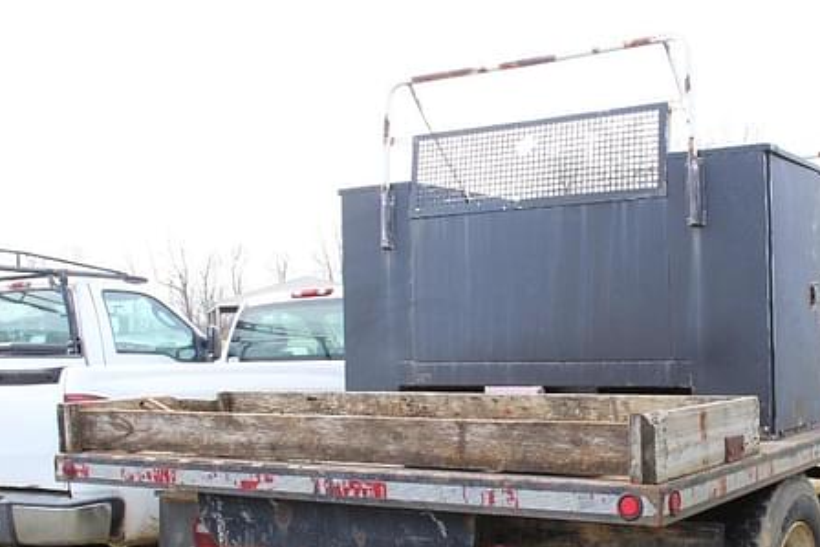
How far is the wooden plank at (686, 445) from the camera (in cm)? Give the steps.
Edges: (630, 439), (760, 439)
Real size ≈ 36.6 cm
Size in the image = 760 - 630 = 130 px
Focal length ≈ 1040 px
Distance = focal length · real size / size in the image = 1040 · 36.6 / 130 = 292.8 cm
